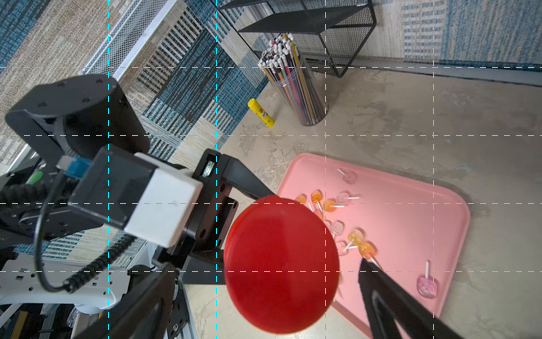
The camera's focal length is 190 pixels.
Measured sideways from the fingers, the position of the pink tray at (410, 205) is 0.22 metres to the right.
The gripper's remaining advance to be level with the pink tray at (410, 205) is 0.18 metres.
